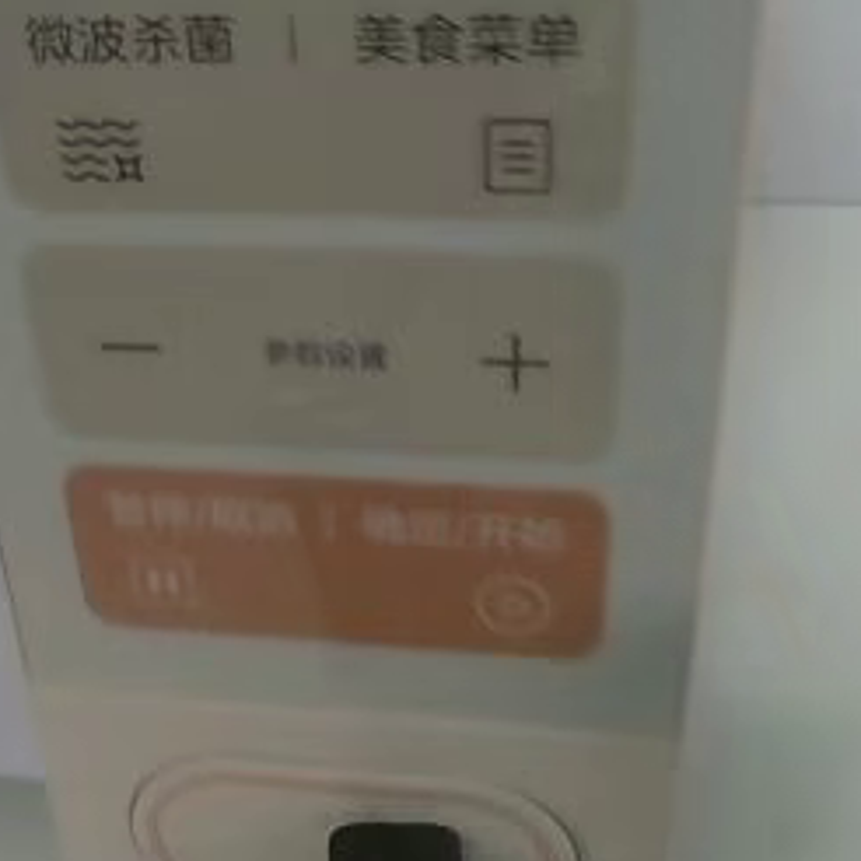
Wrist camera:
What's the physical length of the button at x=166, y=344? Give it in centimeters. Answer: 5.8 centimetres
